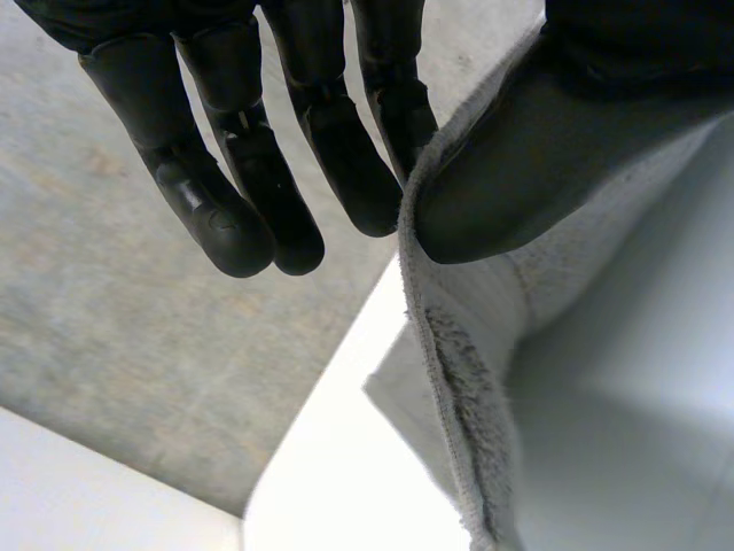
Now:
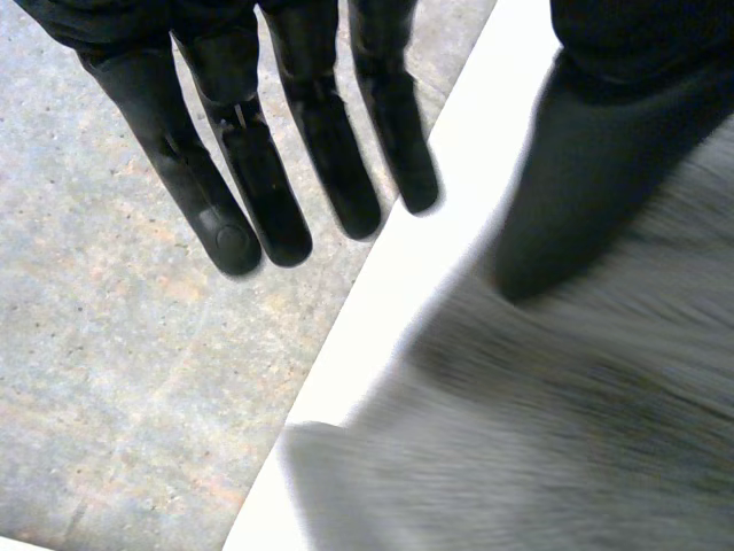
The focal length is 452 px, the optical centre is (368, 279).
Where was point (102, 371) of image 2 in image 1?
[186, 358]
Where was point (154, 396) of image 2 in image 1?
[217, 379]
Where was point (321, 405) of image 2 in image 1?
[332, 392]
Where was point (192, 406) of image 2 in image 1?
[241, 389]
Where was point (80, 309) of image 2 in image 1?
[176, 315]
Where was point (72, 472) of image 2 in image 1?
[160, 425]
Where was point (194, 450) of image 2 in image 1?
[240, 419]
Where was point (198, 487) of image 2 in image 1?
[240, 446]
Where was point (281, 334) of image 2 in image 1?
[306, 344]
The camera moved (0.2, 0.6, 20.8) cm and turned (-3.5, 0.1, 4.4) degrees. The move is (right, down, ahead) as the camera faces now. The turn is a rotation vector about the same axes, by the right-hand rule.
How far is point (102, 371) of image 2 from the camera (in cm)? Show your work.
Match in image 1: (186, 358)
Lens distortion: small
With the camera's turn undone = (186, 358) rotated by (3.5, -0.1, -4.4) degrees = (192, 343)
Disparity in x = 192 - 102 = 90 px
Pixels from centre = 192 - 368 = -176 px
Depth = (focal length × move right - pixels from centre × move ahead) / disparity = (452 × 0.2 - (-176) × 20.8) / 90 = (90.4 - (-3660.8)) / 90 = 3751.2 / 90 = 41.7 cm
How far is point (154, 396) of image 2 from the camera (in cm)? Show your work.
Match in image 1: (217, 379)
Lens distortion: small
With the camera's turn undone = (217, 379) rotated by (3.5, -0.1, -4.4) degrees = (225, 362)
Disparity in x = 225 - 154 = 71 px
Pixels from centre = 225 - 368 = -143 px
Depth = (focal length × move right - pixels from centre × move ahead) / disparity = (452 × 0.2 - (-143) × 20.8) / 71 = (90.4 - (-2974.4)) / 71 = 3064.8 / 71 = 43.2 cm
